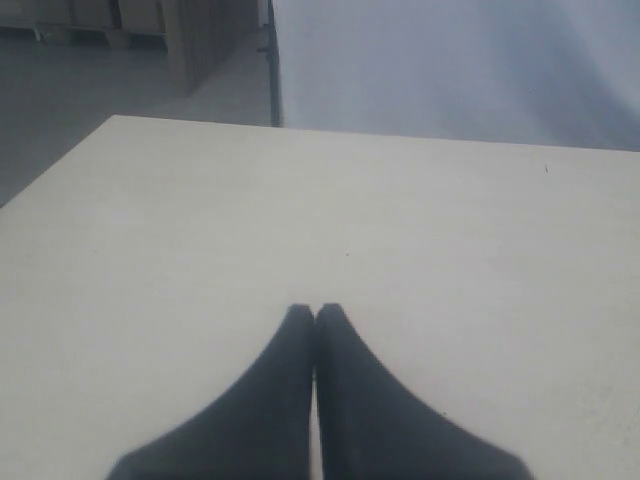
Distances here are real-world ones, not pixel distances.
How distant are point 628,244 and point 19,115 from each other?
103.88 inches

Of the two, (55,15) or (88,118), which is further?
(55,15)

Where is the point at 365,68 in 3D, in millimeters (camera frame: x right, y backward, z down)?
(89, -932, -282)

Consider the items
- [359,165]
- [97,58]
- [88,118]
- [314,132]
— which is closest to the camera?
[359,165]

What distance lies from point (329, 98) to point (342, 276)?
2.018ft

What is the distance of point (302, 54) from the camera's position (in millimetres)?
916

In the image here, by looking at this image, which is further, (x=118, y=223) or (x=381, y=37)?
(x=381, y=37)

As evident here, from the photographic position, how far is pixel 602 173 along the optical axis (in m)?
0.580

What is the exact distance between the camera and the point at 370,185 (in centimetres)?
54.6

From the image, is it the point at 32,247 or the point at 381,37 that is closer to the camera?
the point at 32,247

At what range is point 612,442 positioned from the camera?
0.291 m

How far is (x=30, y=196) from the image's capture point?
0.508 meters

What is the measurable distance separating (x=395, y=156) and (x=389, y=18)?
0.393m

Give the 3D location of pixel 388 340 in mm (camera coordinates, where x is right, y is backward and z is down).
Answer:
(51, -357, 89)

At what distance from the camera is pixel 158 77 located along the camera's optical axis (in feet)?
9.412

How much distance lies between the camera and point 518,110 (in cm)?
94.7

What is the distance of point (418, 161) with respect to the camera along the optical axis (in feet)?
1.963

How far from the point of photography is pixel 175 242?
45.1 cm

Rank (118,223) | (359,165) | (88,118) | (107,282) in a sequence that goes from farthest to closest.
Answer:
(88,118) → (359,165) → (118,223) → (107,282)

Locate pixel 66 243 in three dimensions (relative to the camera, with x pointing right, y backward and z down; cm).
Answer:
(-22.5, -44.5, 2.3)

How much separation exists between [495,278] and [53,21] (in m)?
3.663

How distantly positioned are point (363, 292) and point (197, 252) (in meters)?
0.153

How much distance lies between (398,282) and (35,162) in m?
2.010
